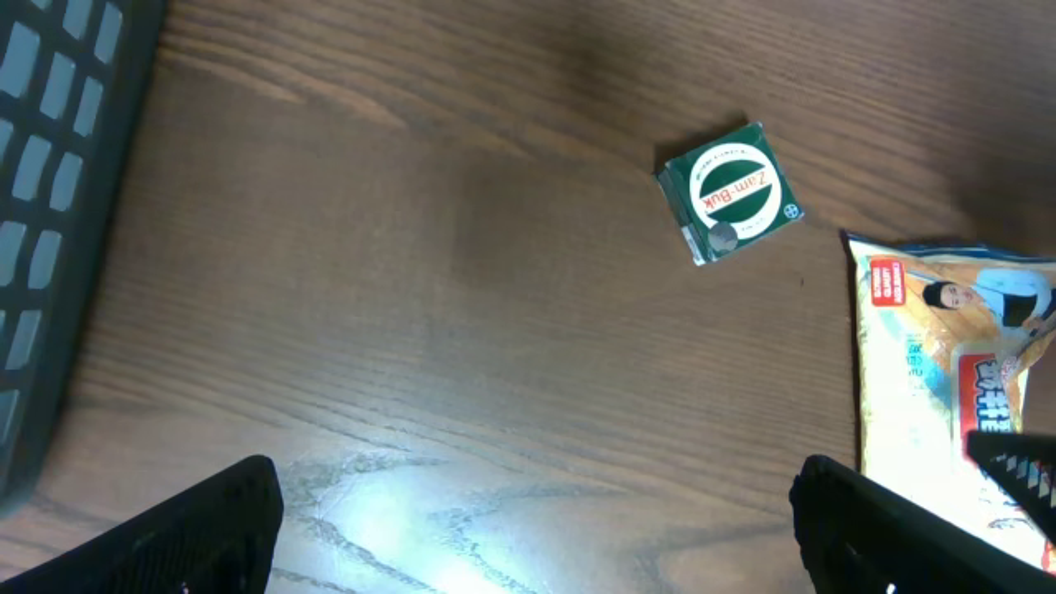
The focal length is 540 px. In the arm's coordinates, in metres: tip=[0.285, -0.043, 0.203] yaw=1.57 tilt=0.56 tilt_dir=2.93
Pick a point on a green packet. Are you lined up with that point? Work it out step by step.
Green packet: pixel (723, 183)
Going straight down, the gripper lands at: (480, 390)
Gap right in the image ≈ 0.134 m
Gap up in the image ≈ 0.120 m
Image right, in the arm's axes = (cos(yaw), sin(yaw)) = (cos(1.57), sin(1.57)) = (0.001, 1.000)
Image up, in the arm's axes = (-sin(yaw), cos(yaw)) = (-1.000, 0.001)
Move = gap right × image right + gap up × image up = 0.134 × (0.001, 1.000) + 0.120 × (-1.000, 0.001) = (-0.120, 0.134) m
Target = tip + move = (0.285, -0.043) + (-0.120, 0.134) = (0.165, 0.091) m
Distance to move = √((-0.120)² + 0.134²) = 0.180 m
Lined up (within 0.02 m)? 0.180 ≥ 0.02, so no
